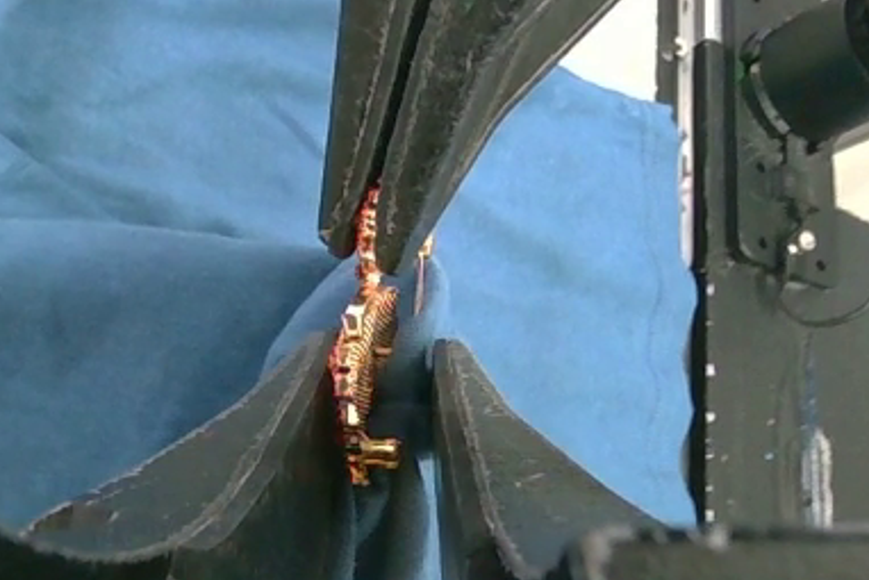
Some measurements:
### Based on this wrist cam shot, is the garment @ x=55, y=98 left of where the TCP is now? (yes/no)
yes

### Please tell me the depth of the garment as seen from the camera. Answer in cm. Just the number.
27.8

